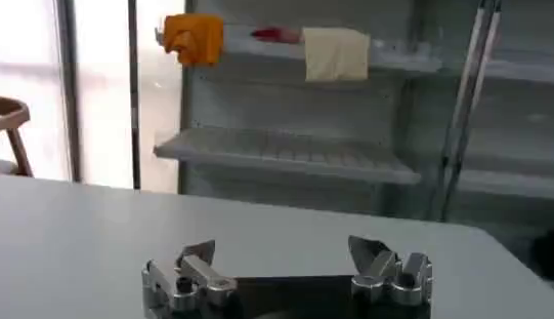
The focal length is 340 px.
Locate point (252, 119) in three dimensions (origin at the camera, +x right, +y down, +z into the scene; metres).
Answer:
(-0.108, -0.173, 1.499)

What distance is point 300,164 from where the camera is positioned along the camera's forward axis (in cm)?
112.7

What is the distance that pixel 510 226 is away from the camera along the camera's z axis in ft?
4.893

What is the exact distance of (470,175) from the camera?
116.7 centimetres

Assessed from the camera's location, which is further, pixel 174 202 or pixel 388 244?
pixel 174 202

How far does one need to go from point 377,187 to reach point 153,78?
47.38 inches

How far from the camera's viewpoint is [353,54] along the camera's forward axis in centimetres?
105.1

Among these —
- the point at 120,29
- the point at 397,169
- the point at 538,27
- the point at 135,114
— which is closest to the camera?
the point at 135,114

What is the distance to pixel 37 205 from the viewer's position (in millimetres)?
517

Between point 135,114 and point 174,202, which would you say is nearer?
point 174,202

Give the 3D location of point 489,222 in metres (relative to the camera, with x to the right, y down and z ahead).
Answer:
(0.949, 0.279, 1.489)

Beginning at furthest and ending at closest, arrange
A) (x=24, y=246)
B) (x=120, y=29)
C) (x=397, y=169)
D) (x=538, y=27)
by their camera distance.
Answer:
1. (x=120, y=29)
2. (x=538, y=27)
3. (x=397, y=169)
4. (x=24, y=246)

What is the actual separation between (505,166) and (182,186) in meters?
1.409

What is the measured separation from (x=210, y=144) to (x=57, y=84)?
112.5cm

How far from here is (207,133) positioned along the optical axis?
1.390 metres

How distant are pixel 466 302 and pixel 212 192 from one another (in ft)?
4.193

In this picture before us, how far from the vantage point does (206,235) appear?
478mm

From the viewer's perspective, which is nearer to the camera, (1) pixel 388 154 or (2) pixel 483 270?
(2) pixel 483 270

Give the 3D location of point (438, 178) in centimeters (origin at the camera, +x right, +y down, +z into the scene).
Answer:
(49.4, 6.0, 103.2)

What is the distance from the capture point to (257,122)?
150.2 cm

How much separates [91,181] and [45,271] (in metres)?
1.722

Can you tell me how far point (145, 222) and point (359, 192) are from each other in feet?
3.785

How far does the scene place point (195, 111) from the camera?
150.4 cm
